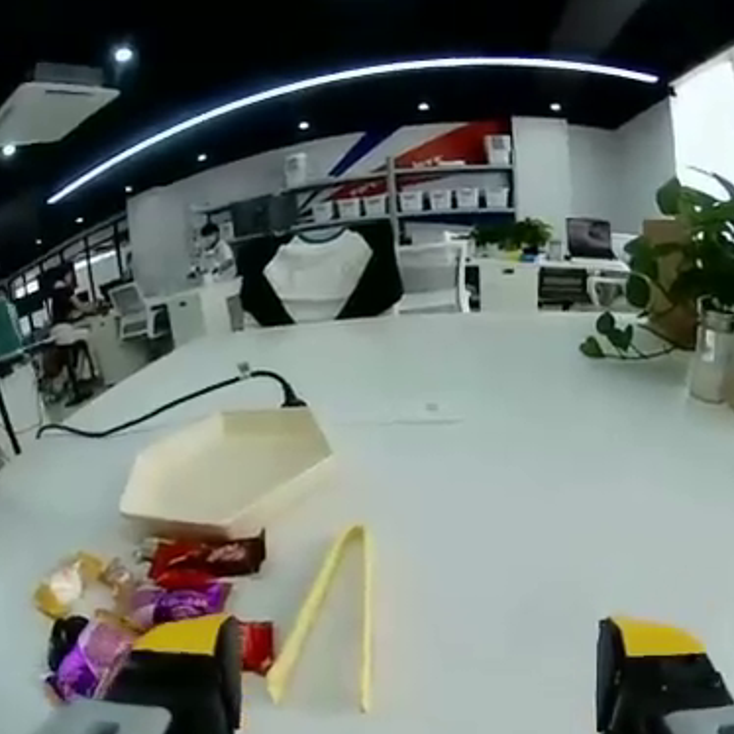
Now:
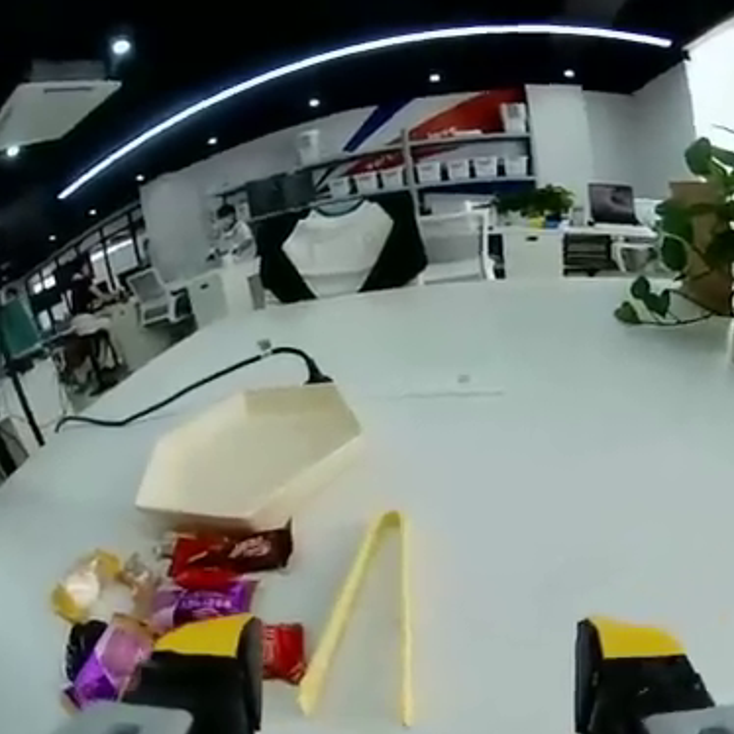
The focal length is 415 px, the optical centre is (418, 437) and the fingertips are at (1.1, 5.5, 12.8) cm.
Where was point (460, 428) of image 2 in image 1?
[426, 453]
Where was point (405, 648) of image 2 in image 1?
[365, 646]
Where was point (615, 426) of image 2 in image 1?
[573, 454]
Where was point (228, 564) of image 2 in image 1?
[206, 567]
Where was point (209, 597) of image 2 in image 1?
[187, 596]
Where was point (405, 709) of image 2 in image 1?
[363, 697]
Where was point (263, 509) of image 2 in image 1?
[240, 519]
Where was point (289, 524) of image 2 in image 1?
[263, 534]
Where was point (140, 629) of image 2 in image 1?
[121, 624]
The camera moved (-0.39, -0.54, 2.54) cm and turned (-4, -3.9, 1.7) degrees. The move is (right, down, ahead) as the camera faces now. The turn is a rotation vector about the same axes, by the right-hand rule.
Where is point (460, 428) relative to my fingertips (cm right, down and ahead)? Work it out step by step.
Match in image 1: (426, 453)
Lens distortion: small
Without the rotation = (426, 453) rotated by (4, 3.9, -1.7) degrees = (454, 423)
Disparity in x = 454 − 460 = -6 px, too small to triangulate
Depth ≈ 36.2 cm
Right of the camera = (x − centre x) × depth ÷ focal length = (460 − 418) × 36.2 ÷ 415 = 3.7 cm
Down from the camera = (y − centre y) × depth ÷ focal length = (428 − 437) × 36.2 ÷ 415 = -0.8 cm
Offset = (right, down, depth) − fingertips = (3.7, -0.8, 36.2) − (1.1, 5.5, 12.8) = (2.6, -6.3, 23.4) cm
Is that point where the fingertips would close? no
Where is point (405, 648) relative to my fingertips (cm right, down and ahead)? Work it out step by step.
Match in image 1: (365, 646)
Lens distortion: significant, but it mostly cancels in the depth
Without the rotation = (365, 646) rotated by (4, 3.9, -1.7) degrees = (400, 611)
Disparity in y = 611 − 648 = -37 px
Pixels from centre = 611 − 437 = 174 px
Depth = (focal length × move down − pixels from centre × move ahead) ÷ disparity = (415 × (-0.54) − 174 × 2.54) ÷ (-37) = (-224.1 − 441.96) ÷ (-37) = -666.06 ÷ (-37) = 18.0 cm
Right of the camera ≈ -0.6 cm
Down from the camera ≈ 10.1 cm
Offset = (right, down, depth) − fingertips = (-0.6, 10.1, 18.0) − (1.1, 5.5, 12.8) = (-1.7, 4.6, 5.2) cm
Is that point where the fingertips would close? no
